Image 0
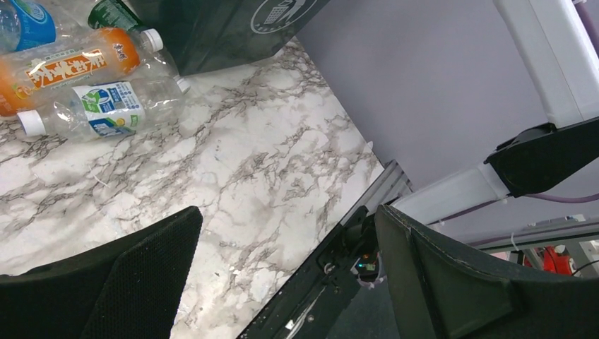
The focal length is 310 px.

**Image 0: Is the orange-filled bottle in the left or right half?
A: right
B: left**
B

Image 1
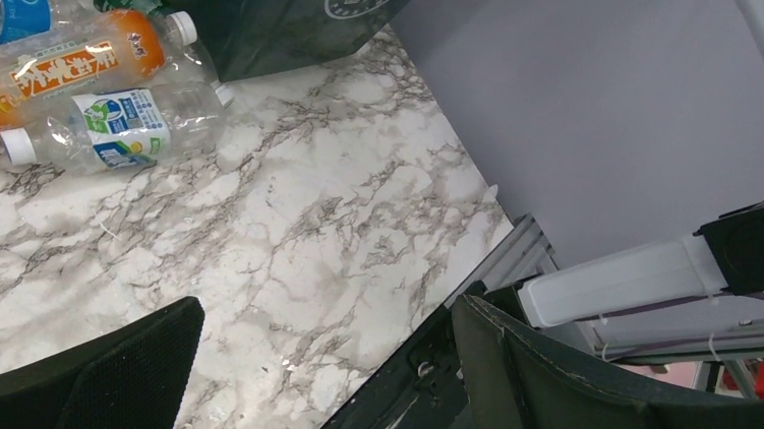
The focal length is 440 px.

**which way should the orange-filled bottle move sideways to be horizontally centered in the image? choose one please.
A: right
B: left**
A

